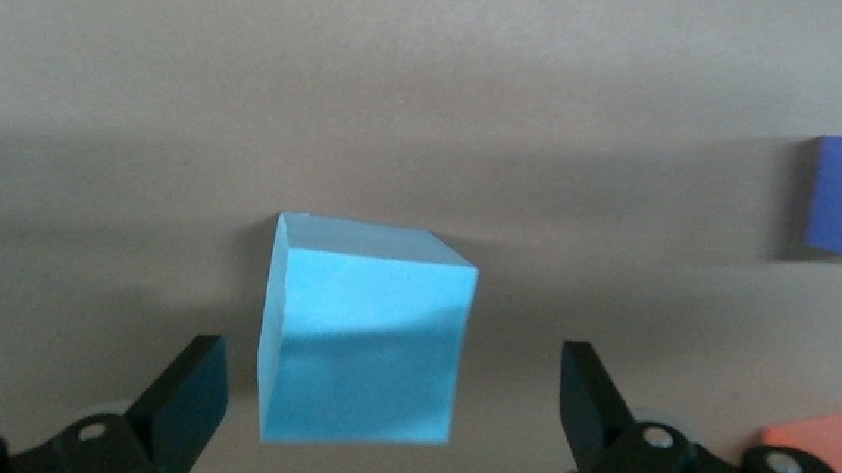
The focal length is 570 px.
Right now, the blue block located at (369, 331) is 1.8 centimetres from the gripper tips.
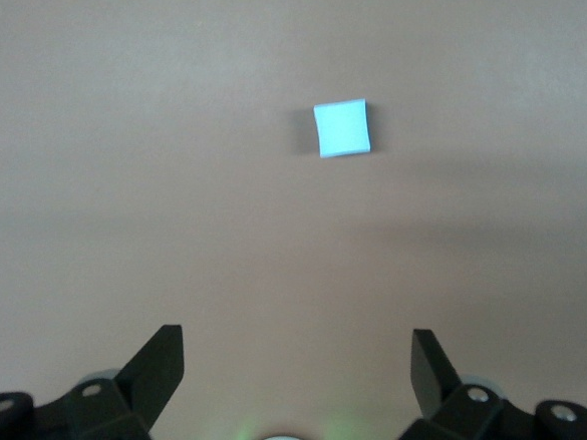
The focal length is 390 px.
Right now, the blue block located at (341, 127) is 34.4 centimetres from the gripper tips.
